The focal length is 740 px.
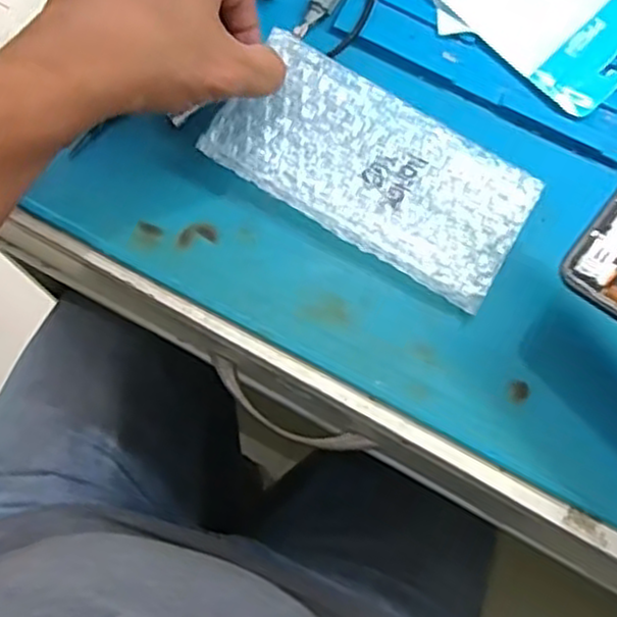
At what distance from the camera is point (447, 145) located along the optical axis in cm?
40.6

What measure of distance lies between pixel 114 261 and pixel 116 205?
3.1 cm

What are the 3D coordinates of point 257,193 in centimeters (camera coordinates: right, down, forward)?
(-2.9, -6.5, 41.1)

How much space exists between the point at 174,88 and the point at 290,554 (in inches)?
15.22

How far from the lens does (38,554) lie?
41.0 cm

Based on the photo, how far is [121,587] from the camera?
0.366 meters

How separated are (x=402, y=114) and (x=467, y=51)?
0.069m

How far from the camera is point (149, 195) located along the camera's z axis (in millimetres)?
409

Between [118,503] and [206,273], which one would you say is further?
[118,503]

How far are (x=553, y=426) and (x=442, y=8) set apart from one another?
0.826 ft

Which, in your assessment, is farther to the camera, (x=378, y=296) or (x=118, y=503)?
(x=118, y=503)

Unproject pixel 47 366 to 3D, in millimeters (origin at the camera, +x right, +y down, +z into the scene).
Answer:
(-212, 47, 603)

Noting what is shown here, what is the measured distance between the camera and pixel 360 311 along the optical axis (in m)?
0.405

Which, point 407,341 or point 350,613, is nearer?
point 407,341

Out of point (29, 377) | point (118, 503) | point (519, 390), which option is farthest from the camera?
point (29, 377)

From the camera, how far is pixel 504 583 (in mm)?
1182

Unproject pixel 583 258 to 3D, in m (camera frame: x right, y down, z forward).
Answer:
(0.129, -0.024, 0.350)

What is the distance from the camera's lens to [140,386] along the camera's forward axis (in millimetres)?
606

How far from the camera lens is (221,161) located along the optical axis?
1.302 ft

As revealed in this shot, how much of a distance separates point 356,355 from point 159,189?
143mm

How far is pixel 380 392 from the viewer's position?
39.7 cm

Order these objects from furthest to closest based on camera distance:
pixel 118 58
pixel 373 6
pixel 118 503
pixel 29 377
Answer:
pixel 29 377 → pixel 118 503 → pixel 373 6 → pixel 118 58

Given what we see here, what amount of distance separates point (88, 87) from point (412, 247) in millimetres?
184
